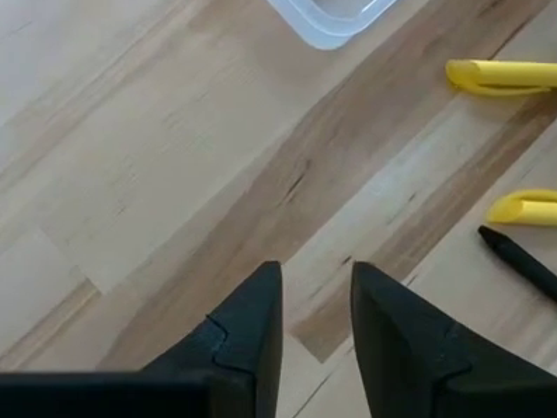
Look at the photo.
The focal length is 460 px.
Q1. please estimate depth for pixel [444, 345]
(Unit: centimeters) Leave out the unit.
A1. 7

Q2. What distance is there between pixel [508, 44] and pixel [166, 45]? (Unit: centimeters) Leave out the unit.
A2. 17

Q3. what depth is pixel [528, 204] at
(Unit: centimeters) Leave out the unit.
A3. 21

Q4. What is the distance between the camera and pixel [414, 152]? (Unit: centimeters) Leave out the unit.
A4. 22

